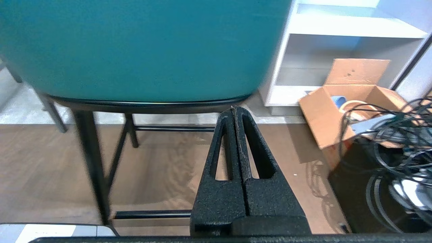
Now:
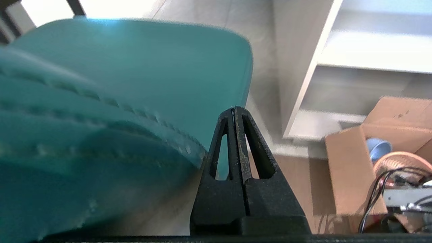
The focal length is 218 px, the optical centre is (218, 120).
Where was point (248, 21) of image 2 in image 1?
hidden
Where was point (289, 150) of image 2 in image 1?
[270, 119]
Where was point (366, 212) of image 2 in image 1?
[341, 139]
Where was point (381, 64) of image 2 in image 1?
[333, 31]
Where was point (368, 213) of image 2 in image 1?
[343, 139]
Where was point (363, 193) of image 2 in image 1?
[336, 128]
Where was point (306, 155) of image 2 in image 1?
[284, 122]
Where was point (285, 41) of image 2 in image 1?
hidden
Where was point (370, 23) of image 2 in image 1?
[317, 10]
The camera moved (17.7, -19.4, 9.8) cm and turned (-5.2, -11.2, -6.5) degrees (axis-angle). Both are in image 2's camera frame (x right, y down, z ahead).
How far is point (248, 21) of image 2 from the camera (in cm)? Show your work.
In image 1: hidden, so can't triangulate
Estimated depth ≈ 182.1 cm
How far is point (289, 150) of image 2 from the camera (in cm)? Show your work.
In image 1: (270, 119)
Lens distortion: small
With the camera's turn undone = (270, 119) rotated by (5.2, 11.2, 6.5) degrees = (319, 107)
Parallax in y = 107 - 150 = -43 px
Pixels from centre = 107 - 120 = -13 px
Depth = (focal length × move down - pixels from centre × move ahead) / parallax = (218 × (-19.4) - (-13) × 9.8) / (-43) = (-4229.2 - (-127.4)) / (-43) = -4101.8 / (-43) = 95.4 cm
